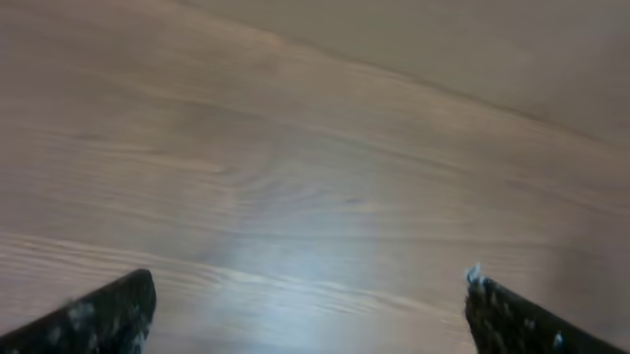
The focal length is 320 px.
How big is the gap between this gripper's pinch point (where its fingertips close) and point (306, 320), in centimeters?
29.7

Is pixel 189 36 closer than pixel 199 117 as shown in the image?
No

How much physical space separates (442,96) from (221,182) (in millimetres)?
418

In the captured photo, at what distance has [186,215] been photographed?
1.215 ft

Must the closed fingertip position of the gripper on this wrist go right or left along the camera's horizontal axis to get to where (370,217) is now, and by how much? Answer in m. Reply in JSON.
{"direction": "right", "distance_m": 0.075}

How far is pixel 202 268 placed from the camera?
35.3 centimetres

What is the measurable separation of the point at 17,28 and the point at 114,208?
0.910ft

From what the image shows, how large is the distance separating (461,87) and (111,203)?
1.882ft

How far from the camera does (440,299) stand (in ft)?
1.375

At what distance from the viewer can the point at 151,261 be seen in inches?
13.45

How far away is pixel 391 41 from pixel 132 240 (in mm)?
462

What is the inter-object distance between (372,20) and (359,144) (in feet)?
0.624

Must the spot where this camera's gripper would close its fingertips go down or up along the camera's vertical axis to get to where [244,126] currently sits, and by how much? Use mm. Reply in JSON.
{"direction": "up", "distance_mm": 104}

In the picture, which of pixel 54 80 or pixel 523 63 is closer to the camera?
pixel 54 80

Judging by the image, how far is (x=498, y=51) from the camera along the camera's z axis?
1.655 feet

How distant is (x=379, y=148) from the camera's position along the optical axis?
48.8 cm

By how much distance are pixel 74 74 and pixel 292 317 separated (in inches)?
15.87

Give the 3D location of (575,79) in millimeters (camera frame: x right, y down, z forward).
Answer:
(436, -165, 532)

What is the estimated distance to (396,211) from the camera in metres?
0.453

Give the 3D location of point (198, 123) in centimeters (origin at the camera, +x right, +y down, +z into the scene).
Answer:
(-15.5, -7.1, 42.1)

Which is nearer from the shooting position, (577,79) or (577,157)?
(577,79)

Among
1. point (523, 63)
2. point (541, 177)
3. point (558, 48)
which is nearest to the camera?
point (558, 48)

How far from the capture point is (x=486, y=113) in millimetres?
594

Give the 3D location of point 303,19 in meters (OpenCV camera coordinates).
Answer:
(-0.019, -0.247, 0.496)

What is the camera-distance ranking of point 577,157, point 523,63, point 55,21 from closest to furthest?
point 55,21 → point 523,63 → point 577,157

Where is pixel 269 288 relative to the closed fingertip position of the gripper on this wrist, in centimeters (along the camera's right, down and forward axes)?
(-5.2, 9.3, 26.9)

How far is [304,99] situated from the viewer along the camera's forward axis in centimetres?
48.5
